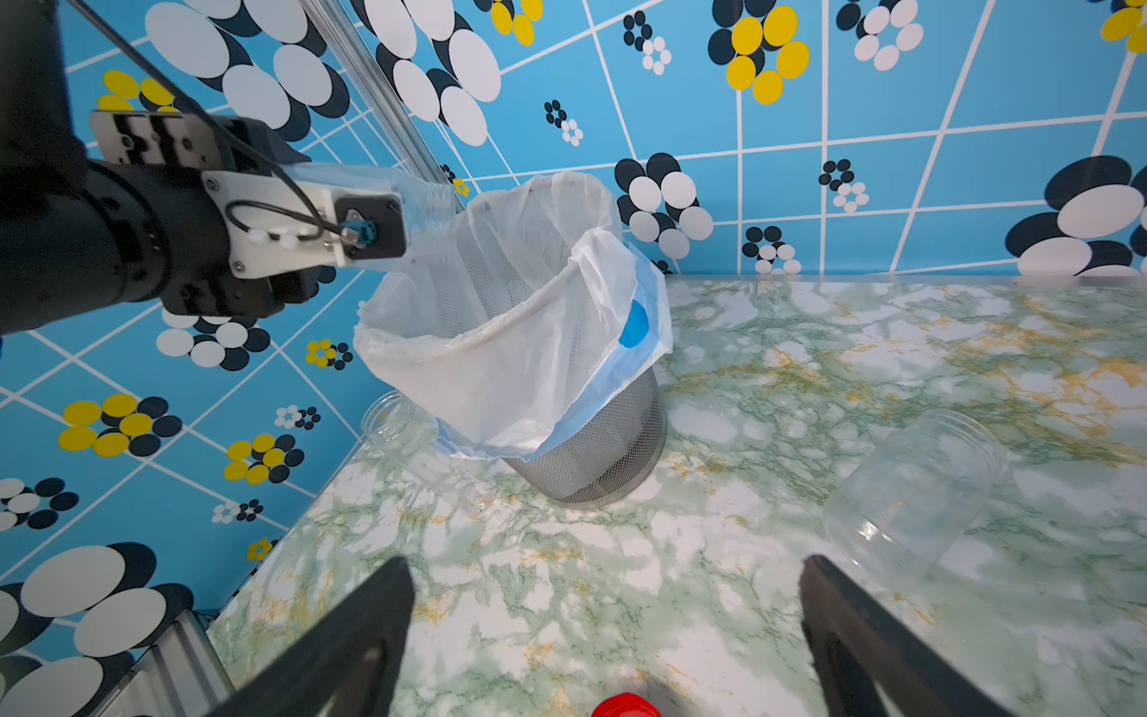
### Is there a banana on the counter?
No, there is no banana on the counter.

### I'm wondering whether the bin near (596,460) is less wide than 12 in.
yep

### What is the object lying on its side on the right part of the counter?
A clear plastic jar

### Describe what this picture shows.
A robot arm holds a clear plastic container at the opening of a mesh bin lined with a white bag, on a marble-patterned counter with other clear containers and blue tiled walls with flower-like dots.

